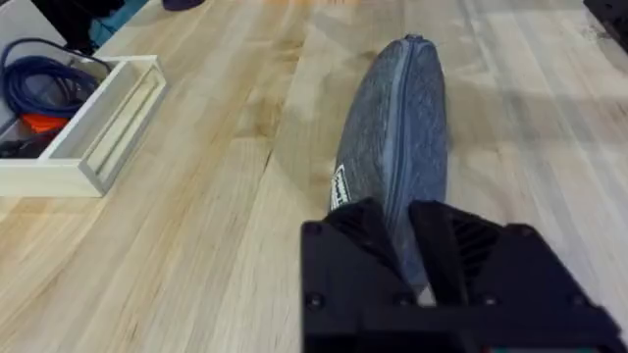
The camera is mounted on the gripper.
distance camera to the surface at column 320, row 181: 317 millimeters
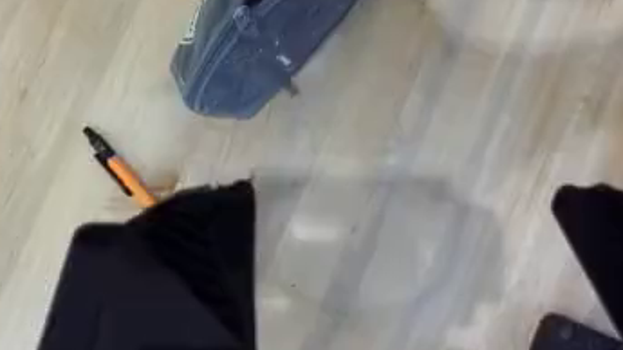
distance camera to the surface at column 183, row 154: 506 millimeters
